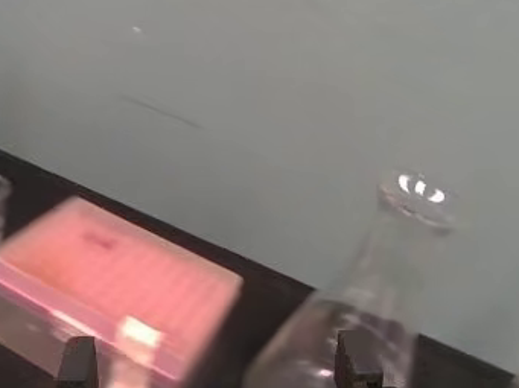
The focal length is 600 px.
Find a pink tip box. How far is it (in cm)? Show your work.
Position in the image: (81, 273)
Edge pixels: (1, 246), (201, 358)
Span in pixels = √((201 − 1)² + (358 − 246)²) = 229 px
Actual span ≈ 11.8 cm
Depth = focal length × actual span / span in pixels = 600 × 11.8 / 229 = 30.9 cm
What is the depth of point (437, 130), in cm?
62.0
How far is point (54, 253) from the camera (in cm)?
32.6
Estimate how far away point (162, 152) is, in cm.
75.8
